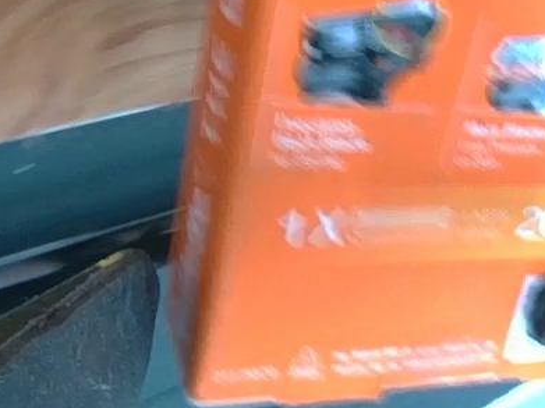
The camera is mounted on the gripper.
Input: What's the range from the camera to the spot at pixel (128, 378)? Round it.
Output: The scene depth at the spot at pixel (128, 378) is 6 inches.
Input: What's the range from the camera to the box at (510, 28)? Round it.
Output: The scene depth at the box at (510, 28) is 5 inches.
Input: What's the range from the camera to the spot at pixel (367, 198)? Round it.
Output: The scene depth at the spot at pixel (367, 198) is 6 inches.
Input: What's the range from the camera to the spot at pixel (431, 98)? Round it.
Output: The scene depth at the spot at pixel (431, 98) is 5 inches.
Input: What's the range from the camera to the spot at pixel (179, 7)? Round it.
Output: The scene depth at the spot at pixel (179, 7) is 7 inches.
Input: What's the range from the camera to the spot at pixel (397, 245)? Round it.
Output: The scene depth at the spot at pixel (397, 245) is 6 inches.
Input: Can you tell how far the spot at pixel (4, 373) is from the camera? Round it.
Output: In this image, the depth of the spot at pixel (4, 373) is roughly 4 inches.
